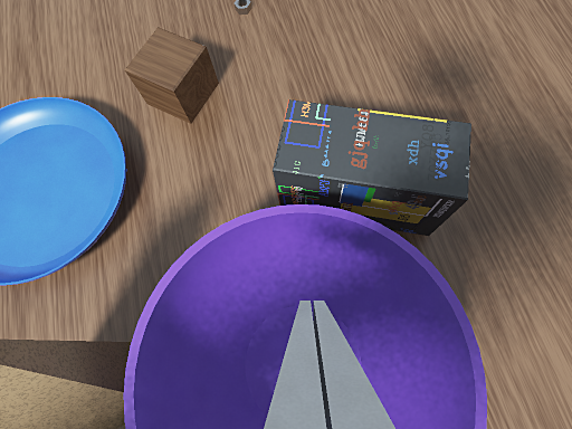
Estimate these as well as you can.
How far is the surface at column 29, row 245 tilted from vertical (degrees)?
About 90°.
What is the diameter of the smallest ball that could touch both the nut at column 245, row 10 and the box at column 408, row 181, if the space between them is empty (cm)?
About 14.5 cm.
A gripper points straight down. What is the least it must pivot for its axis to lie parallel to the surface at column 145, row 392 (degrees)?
About 8°.
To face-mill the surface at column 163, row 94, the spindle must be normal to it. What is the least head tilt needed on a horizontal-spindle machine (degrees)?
About 0°.
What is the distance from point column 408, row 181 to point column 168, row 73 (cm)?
About 17.9 cm.
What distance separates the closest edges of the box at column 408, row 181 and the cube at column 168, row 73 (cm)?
About 8.5 cm.
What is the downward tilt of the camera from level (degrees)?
About 70°.
